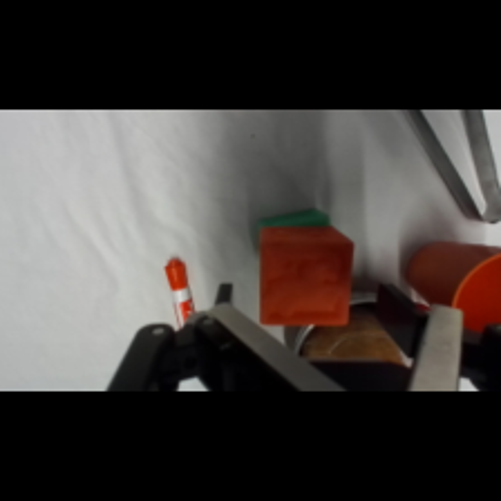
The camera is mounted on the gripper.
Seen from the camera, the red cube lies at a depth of 16.4 cm.
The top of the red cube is 10.2 cm above the table.
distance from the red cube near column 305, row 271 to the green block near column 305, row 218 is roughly 7.2 cm
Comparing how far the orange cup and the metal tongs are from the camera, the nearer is the orange cup.
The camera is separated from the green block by 22.3 cm.
